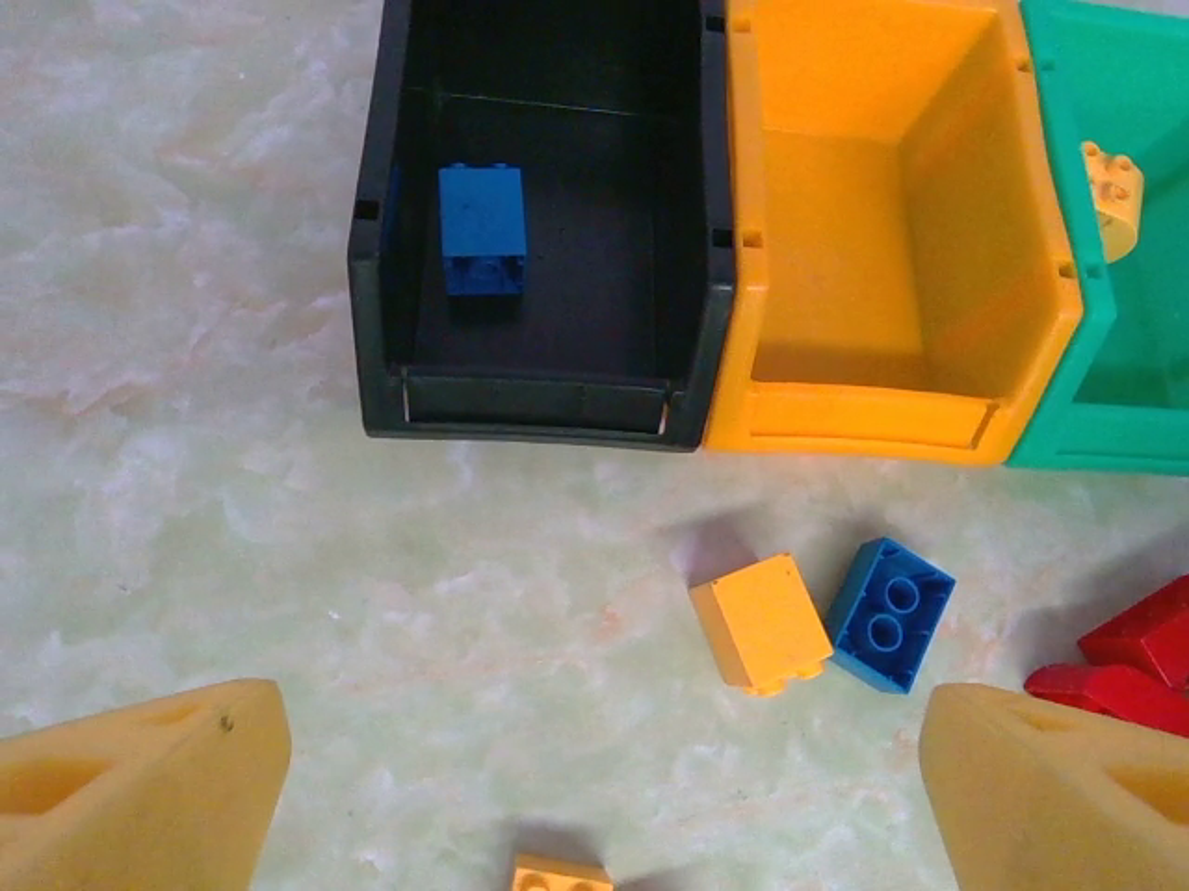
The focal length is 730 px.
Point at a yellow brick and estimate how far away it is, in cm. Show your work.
Pixel: (1115, 186)
Endpoints: (1111, 155), (1130, 252)
Apparent span = √((1130 − 1111)² + (252 − 155)²) = 99 px
Physical span ≈ 4.3 cm
Distance from the camera = focal length × physical span ÷ apparent span = 730 × 4.3 ÷ 99 = 31.7 cm
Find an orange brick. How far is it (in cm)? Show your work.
Pixel: (762, 624)
Endpoints: (740, 568), (785, 684)
Apparent span = √((785 − 740)² + (684 − 568)²) = 124 px
Physical span ≈ 4.1 cm
Distance from the camera = focal length × physical span ÷ apparent span = 730 × 4.1 ÷ 124 = 24.1 cm
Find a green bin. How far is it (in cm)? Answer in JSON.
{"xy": [1097, 427], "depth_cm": 27.5}
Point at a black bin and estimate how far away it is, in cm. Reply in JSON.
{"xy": [381, 223], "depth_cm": 22.2}
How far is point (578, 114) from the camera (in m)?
0.333
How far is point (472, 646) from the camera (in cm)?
26.5
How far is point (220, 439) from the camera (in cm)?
27.4
